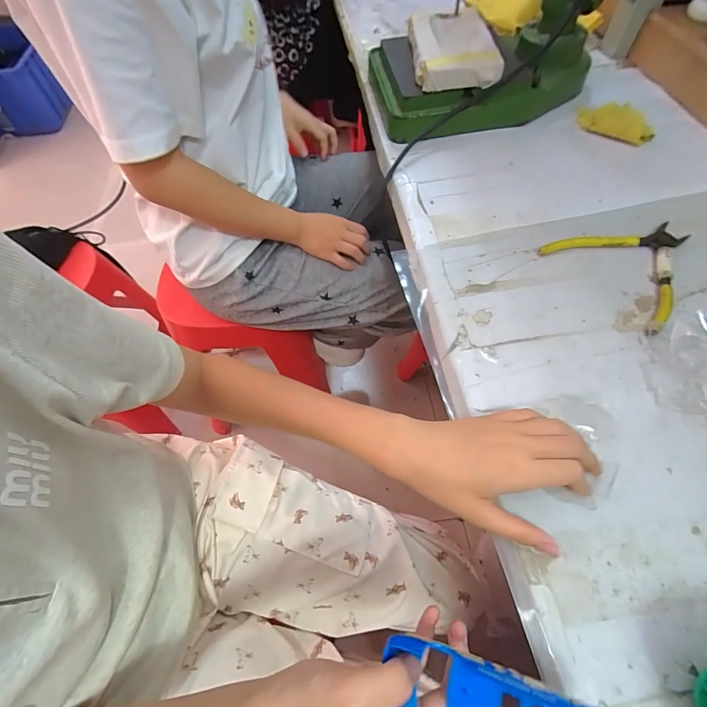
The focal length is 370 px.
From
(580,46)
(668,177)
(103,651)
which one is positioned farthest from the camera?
(580,46)

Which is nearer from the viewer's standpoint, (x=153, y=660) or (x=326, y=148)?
(x=153, y=660)

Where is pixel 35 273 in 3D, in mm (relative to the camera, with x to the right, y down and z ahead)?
(-183, -46, 211)

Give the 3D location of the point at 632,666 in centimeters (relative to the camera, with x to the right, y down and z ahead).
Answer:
(17.1, 19.2, 22.5)

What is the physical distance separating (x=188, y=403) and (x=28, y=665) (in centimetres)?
19.6

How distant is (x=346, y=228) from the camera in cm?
56.3

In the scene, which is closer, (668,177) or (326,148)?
(668,177)

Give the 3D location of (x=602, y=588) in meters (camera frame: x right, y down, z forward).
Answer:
(0.167, 0.157, 0.246)

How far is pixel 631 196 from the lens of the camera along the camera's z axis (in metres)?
0.437

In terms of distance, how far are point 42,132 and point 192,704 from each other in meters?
2.659

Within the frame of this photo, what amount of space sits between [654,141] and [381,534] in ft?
2.042

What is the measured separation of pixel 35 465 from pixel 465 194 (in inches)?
19.02

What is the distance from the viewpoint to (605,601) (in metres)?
0.243

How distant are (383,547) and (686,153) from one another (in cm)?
62.1

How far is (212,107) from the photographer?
45.9 cm

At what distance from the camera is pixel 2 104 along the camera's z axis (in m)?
1.799

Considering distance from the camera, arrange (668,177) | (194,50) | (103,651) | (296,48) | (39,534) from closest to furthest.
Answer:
1. (39,534)
2. (103,651)
3. (194,50)
4. (668,177)
5. (296,48)

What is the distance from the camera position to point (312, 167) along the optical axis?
67.4 centimetres

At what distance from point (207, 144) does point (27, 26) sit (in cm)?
18.2

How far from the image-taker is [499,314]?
0.359m

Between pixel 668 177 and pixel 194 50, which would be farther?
pixel 668 177

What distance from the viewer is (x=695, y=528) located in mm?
261

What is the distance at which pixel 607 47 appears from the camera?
64.8 cm
